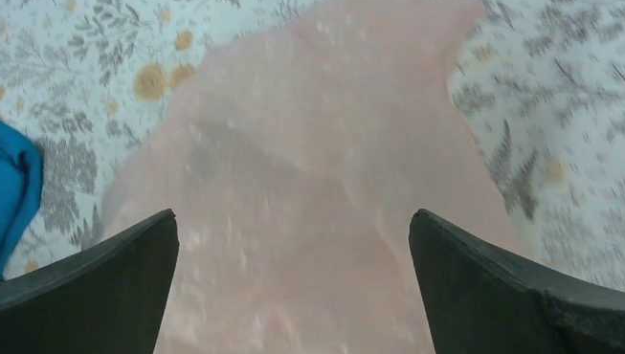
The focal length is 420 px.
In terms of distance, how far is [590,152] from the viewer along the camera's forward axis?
10.93 inches

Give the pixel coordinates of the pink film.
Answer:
[307,222]

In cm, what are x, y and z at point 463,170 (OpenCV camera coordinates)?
(10.6, -0.4, 29.4)

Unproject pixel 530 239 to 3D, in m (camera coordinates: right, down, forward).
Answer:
(0.147, 0.042, 0.286)

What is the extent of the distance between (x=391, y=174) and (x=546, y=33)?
0.473ft

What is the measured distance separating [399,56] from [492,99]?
0.073 meters

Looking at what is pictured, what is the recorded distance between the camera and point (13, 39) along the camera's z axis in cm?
47.7

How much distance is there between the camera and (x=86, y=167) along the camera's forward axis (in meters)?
0.424

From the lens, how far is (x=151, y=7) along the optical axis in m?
0.408

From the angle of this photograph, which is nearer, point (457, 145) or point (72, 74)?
point (457, 145)

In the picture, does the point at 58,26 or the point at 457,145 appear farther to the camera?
the point at 58,26

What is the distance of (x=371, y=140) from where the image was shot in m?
0.306

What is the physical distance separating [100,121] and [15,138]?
12.1 cm

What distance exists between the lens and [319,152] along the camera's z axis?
0.312 m

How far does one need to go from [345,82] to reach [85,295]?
0.865 feet

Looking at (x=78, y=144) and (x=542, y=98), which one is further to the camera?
(x=78, y=144)

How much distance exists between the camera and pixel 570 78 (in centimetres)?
28.4

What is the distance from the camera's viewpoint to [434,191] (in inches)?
11.55
